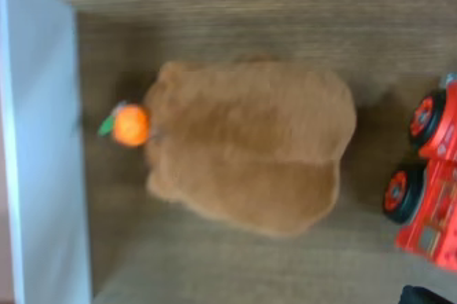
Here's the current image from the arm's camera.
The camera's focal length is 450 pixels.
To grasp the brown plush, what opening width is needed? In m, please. 0.096
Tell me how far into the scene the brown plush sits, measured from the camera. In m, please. 0.192
